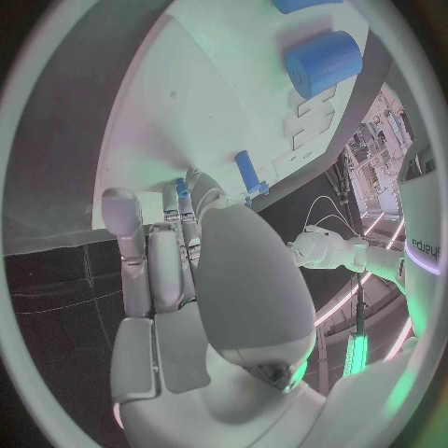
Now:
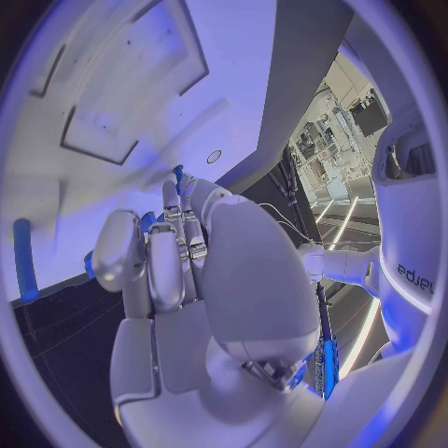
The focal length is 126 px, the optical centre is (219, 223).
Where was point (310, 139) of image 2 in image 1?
[363, 141]
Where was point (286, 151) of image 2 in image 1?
[341, 154]
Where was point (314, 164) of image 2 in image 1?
[366, 170]
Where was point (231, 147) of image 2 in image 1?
[314, 150]
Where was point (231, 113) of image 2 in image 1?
[321, 134]
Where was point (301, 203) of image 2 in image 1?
[351, 205]
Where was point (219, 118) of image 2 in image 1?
[317, 136]
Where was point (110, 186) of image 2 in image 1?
[269, 157]
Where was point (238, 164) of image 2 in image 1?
[311, 161]
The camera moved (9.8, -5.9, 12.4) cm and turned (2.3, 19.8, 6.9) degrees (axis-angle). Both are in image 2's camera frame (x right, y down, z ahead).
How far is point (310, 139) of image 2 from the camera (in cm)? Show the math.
In image 1: (363, 141)
Lens distortion: too large to triangulate
Depth ≈ 244.2 cm
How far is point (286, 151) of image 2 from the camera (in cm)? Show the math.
In image 1: (341, 154)
Lens distortion: too large to triangulate
Depth ≈ 55.4 cm
